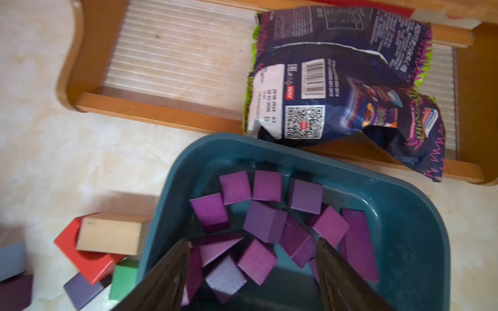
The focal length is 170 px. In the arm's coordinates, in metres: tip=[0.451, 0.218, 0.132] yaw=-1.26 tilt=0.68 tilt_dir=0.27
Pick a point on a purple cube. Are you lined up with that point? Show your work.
Purple cube: at (265, 219)
Going straight down, the gripper lands at: (248, 221)
Error right in the picture: about 0.017 m
Error up in the picture: about 0.002 m
Picture right, in the arm's axes = (cos(yaw), sin(yaw)) = (cos(-1.26), sin(-1.26)) = (0.306, -0.952)
Picture up, in the arm's axes = (-sin(yaw), cos(yaw)) = (0.952, 0.306)
Move = error right * picture right + error up * picture up = 0.017 * (0.306, -0.952) + 0.002 * (0.952, 0.306) = (0.007, -0.016) m
Target = tip + move = (0.451, 0.218) + (0.007, -0.016) = (0.458, 0.202) m
Length of the move = sqrt(0.007^2 + (-0.016)^2) = 0.017 m
Lined up (within 0.02 m)? 0.017 < 0.02, so yes
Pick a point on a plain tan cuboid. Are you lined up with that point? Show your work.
Plain tan cuboid: at (111, 232)
Going straight down, the gripper lands at: (248, 221)
Error right in the picture: about -0.136 m
Error up in the picture: about -0.011 m
Picture right, in the arm's axes = (cos(yaw), sin(yaw)) = (cos(-1.26), sin(-1.26)) = (0.306, -0.952)
Picture up, in the arm's axes = (-sin(yaw), cos(yaw)) = (0.952, 0.306)
Move = error right * picture right + error up * picture up = -0.136 * (0.306, -0.952) + (-0.011) * (0.952, 0.306) = (-0.052, 0.126) m
Target = tip + move = (0.451, 0.218) + (-0.052, 0.126) = (0.399, 0.344) m
Length of the move = sqrt((-0.052)^2 + 0.126^2) = 0.136 m
Lined up (within 0.02 m)? 0.136 >= 0.02, so no
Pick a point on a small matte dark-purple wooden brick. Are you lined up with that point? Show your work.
Small matte dark-purple wooden brick: at (82, 292)
Going straight down, the gripper lands at: (248, 221)
Error right in the picture: about -0.165 m
Error up in the picture: about -0.065 m
Picture right, in the arm's axes = (cos(yaw), sin(yaw)) = (cos(-1.26), sin(-1.26)) = (0.306, -0.952)
Picture up, in the arm's axes = (-sin(yaw), cos(yaw)) = (0.952, 0.306)
Move = error right * picture right + error up * picture up = -0.165 * (0.306, -0.952) + (-0.065) * (0.952, 0.306) = (-0.112, 0.137) m
Target = tip + move = (0.451, 0.218) + (-0.112, 0.137) = (0.339, 0.355) m
Length of the move = sqrt((-0.112)^2 + 0.137^2) = 0.177 m
Lined up (within 0.02 m)? 0.177 >= 0.02, so no
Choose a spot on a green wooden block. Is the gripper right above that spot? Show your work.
Green wooden block: at (123, 284)
Going straight down, the gripper lands at: (248, 221)
Error right in the picture: about -0.126 m
Error up in the picture: about -0.060 m
Picture right, in the arm's axes = (cos(yaw), sin(yaw)) = (cos(-1.26), sin(-1.26)) = (0.306, -0.952)
Picture up, in the arm's axes = (-sin(yaw), cos(yaw)) = (0.952, 0.306)
Move = error right * picture right + error up * picture up = -0.126 * (0.306, -0.952) + (-0.060) * (0.952, 0.306) = (-0.096, 0.102) m
Target = tip + move = (0.451, 0.218) + (-0.096, 0.102) = (0.355, 0.320) m
Length of the move = sqrt((-0.096)^2 + 0.102^2) = 0.140 m
Lined up (within 0.02 m)? 0.140 >= 0.02, so no
